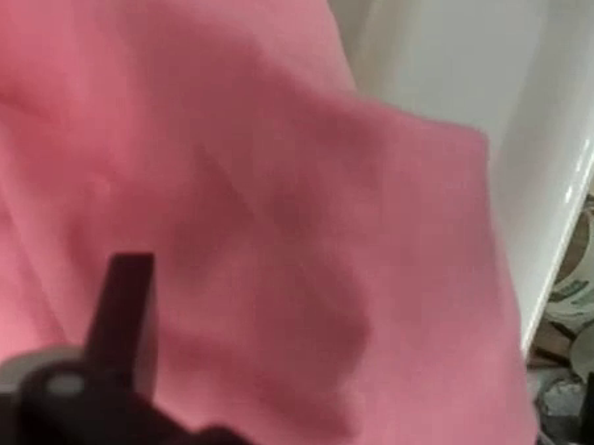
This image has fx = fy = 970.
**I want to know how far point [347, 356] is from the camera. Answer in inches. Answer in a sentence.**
Point [347, 356] has a depth from the camera of 6.3 inches.

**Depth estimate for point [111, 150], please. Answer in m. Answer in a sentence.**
Along the camera's viewing axis, point [111, 150] is 0.206 meters out.

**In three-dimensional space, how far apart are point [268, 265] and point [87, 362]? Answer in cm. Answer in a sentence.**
Going straight from point [268, 265] to point [87, 362] covers 5.2 centimeters.

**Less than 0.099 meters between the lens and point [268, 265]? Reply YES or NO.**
NO.

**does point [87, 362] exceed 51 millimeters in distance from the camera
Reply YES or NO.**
YES.

